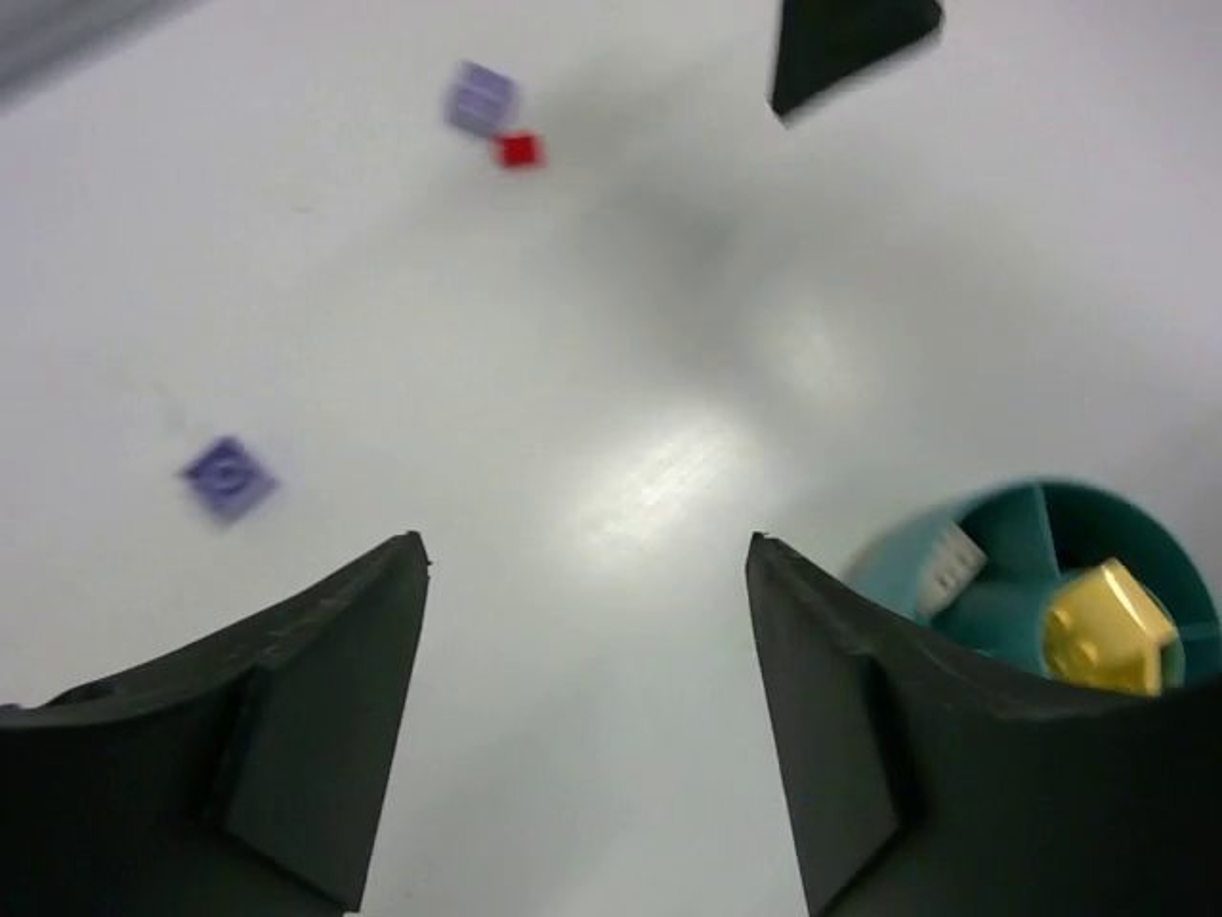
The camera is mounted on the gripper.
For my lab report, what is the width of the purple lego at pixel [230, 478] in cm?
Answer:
3 cm
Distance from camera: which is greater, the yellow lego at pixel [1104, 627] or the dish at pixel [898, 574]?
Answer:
the dish
